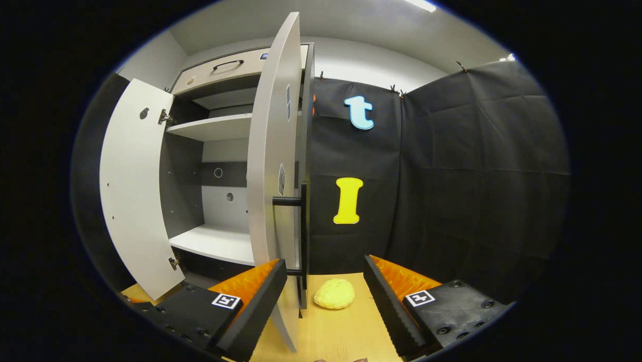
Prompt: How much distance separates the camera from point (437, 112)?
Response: The depth is 76.9 centimetres.

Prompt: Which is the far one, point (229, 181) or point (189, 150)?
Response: It would be point (229, 181).

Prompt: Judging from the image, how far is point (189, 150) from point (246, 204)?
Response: 39.6 centimetres

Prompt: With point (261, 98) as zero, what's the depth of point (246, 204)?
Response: 58.6 centimetres behind.

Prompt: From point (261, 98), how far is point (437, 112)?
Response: Estimated: 106.5 centimetres.

